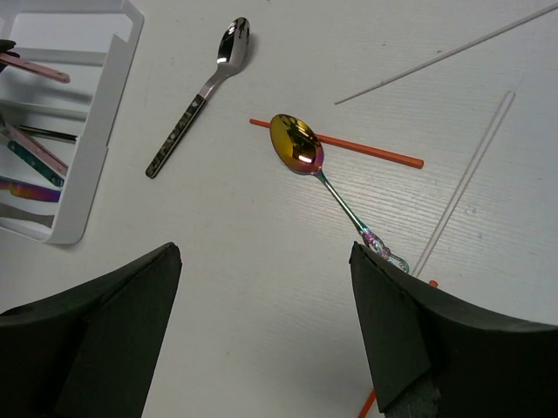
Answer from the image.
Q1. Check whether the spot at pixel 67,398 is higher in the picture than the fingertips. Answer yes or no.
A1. No.

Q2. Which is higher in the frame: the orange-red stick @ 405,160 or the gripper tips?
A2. In the frame, the orange-red stick @ 405,160 appears higher than the gripper tips.

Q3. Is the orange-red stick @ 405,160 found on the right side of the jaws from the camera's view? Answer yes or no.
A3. yes

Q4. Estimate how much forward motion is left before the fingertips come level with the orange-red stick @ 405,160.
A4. Around 16.2 cm to go.

